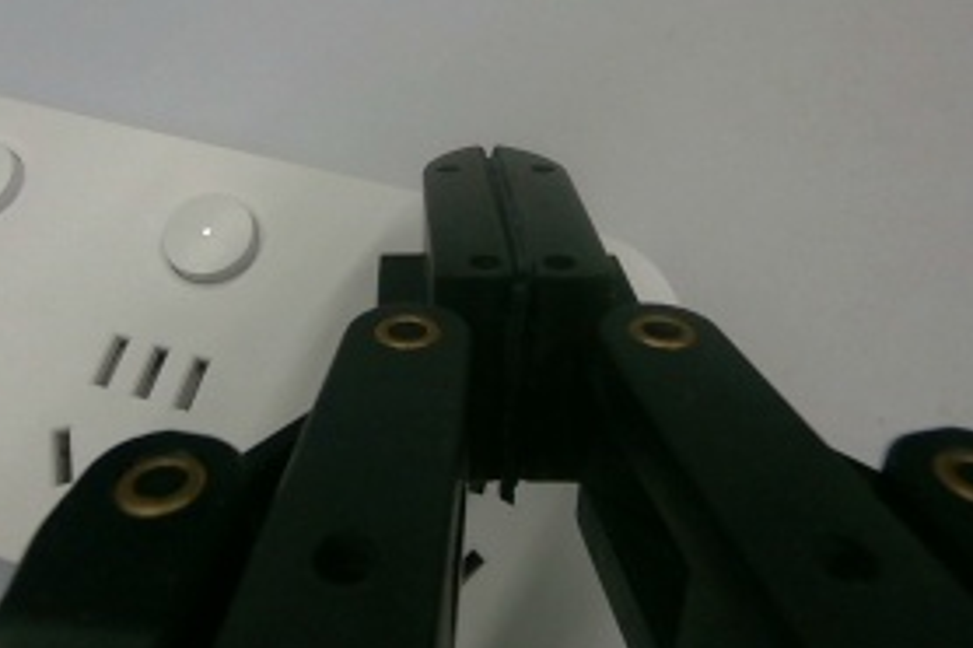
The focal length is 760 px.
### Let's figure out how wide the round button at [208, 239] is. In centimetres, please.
1.4 centimetres

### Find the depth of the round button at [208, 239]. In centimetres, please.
11.9 centimetres

